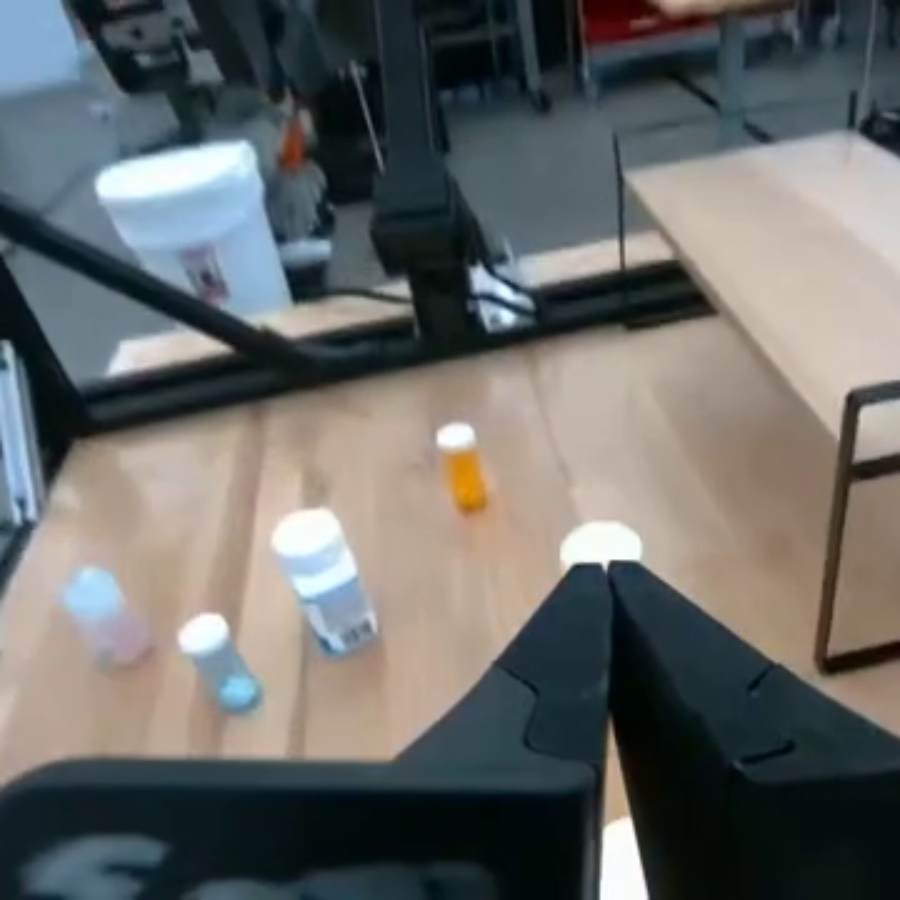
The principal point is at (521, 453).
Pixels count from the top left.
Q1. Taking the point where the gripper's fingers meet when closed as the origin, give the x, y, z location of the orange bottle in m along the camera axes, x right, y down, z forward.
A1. (-0.056, -0.031, 0.443)

